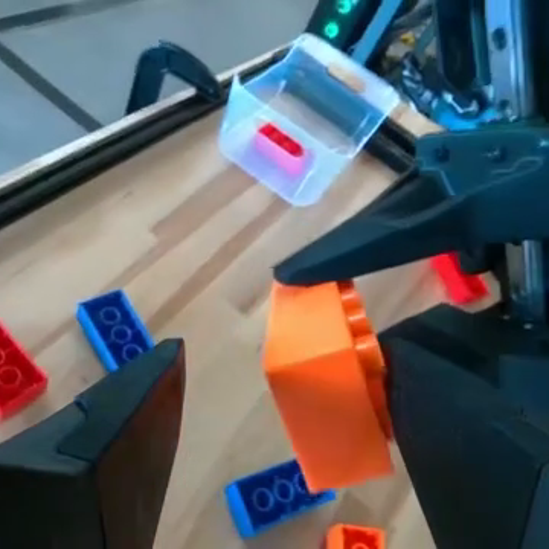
[request] With y measured upward from the image's bottom edge, is the y of the orange block at pixel (324, 357) less than the y of the blue block at pixel (269, 496)?
[reply] no
[request] Would the orange block at pixel (324, 357) lead if the blue block at pixel (269, 496) and the orange block at pixel (324, 357) got reeled in toward the camera together?
[reply] yes
